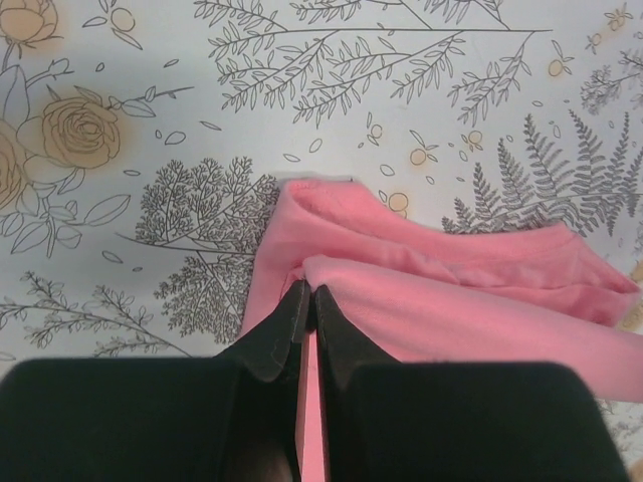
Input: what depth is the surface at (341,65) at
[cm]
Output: The surface at (341,65) sits about 16.8 cm away.
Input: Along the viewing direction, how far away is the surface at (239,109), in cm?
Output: It's 16.2 cm away.
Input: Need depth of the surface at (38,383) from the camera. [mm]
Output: Approximately 33 mm.
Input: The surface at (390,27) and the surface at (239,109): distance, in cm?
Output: That's roughly 7.5 cm.
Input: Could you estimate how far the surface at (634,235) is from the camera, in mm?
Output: I'd estimate 263 mm.
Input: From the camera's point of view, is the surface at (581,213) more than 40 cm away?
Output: no
